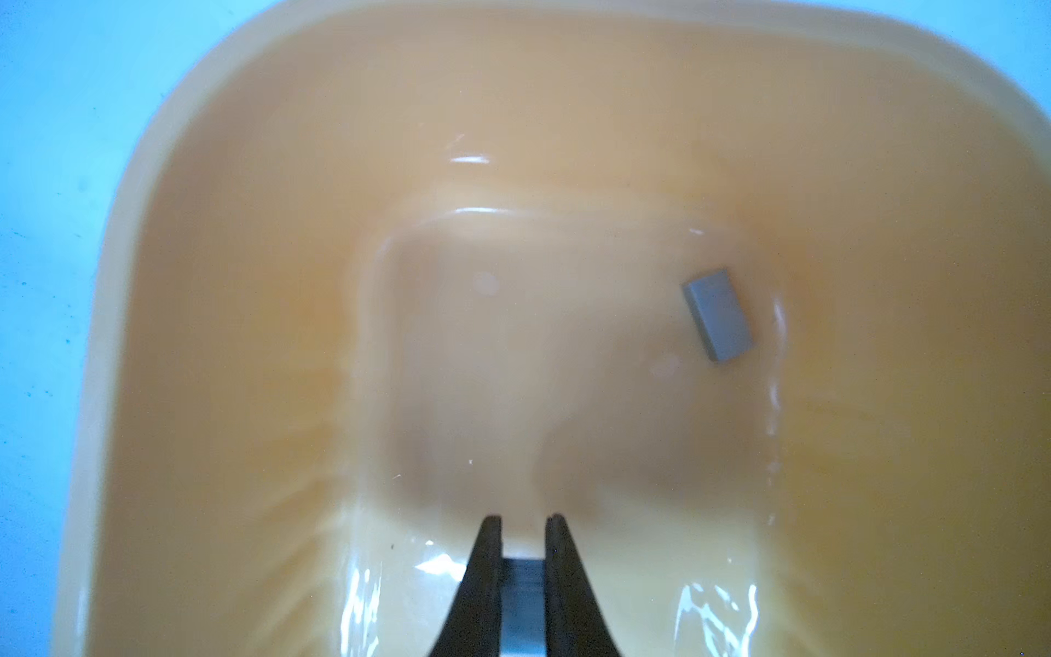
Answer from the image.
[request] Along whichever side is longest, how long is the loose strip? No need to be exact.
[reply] 0.03 m
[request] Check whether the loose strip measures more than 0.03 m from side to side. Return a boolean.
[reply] False
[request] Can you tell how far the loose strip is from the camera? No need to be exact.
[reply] 0.12 m
